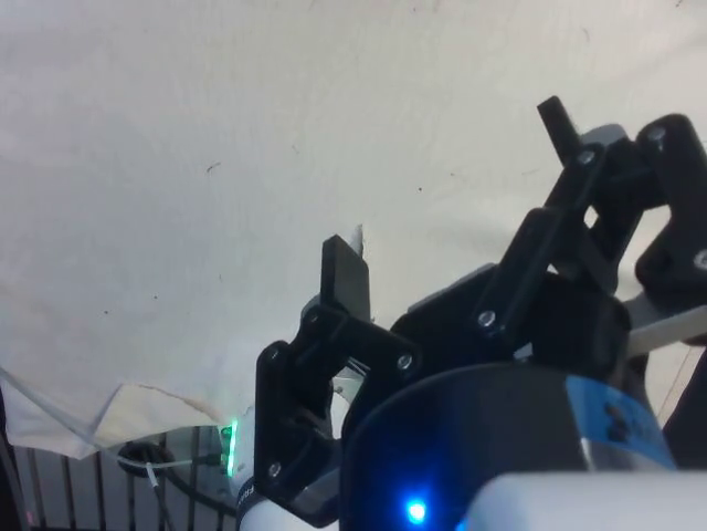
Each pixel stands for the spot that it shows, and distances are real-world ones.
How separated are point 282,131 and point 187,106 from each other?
85 millimetres

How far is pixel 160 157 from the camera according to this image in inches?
24.53

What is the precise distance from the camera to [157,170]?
631 mm

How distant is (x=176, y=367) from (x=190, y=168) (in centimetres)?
25.7

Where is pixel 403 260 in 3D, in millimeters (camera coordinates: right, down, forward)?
(50, -18, 696)

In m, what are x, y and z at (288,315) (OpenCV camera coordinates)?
(-0.073, 0.042, 0.735)

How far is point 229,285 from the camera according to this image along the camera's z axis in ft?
2.330

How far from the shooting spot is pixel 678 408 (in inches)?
33.64

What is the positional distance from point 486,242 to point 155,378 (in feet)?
1.344

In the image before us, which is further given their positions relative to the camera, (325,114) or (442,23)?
(325,114)

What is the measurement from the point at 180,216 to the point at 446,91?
28.0cm

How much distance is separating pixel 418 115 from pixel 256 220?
0.188 meters

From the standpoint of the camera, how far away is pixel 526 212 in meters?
0.668

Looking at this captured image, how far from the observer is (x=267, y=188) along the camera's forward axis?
25.37 inches

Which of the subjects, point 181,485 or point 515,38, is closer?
point 515,38

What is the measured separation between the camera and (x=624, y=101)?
0.605 m

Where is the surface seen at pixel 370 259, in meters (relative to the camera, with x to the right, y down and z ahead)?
(0.016, -0.019, 0.693)

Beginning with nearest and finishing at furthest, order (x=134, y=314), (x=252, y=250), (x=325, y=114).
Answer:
(x=325, y=114), (x=252, y=250), (x=134, y=314)

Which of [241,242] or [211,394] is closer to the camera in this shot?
[241,242]

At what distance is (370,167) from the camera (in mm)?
634

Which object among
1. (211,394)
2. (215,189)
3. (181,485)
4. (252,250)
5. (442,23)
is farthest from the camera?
(181,485)

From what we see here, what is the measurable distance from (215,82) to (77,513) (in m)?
0.659

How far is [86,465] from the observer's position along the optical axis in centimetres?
87.5
